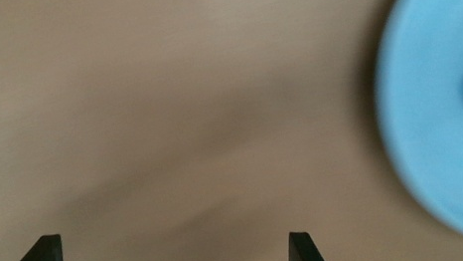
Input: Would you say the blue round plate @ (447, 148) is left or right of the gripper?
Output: right
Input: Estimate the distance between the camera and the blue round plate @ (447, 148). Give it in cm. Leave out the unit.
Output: 22.6
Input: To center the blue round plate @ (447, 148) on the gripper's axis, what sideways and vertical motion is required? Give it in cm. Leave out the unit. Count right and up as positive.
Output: (15.8, 2.4)
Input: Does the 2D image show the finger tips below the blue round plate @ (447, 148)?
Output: yes
